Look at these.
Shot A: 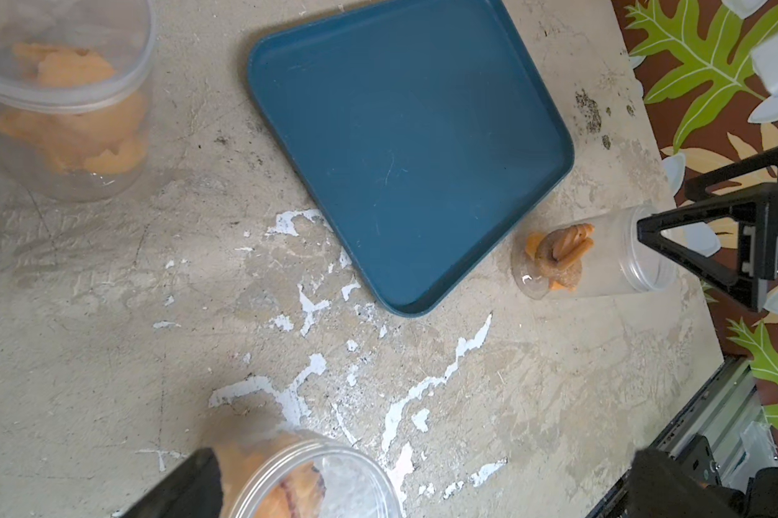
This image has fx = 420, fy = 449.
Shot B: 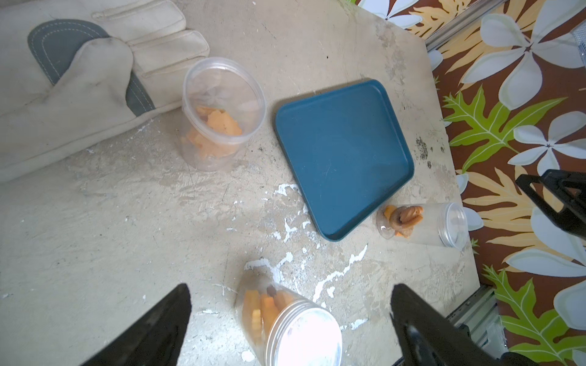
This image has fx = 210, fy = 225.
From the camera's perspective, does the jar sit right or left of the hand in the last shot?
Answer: Right.
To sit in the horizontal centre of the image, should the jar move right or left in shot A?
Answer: Right.
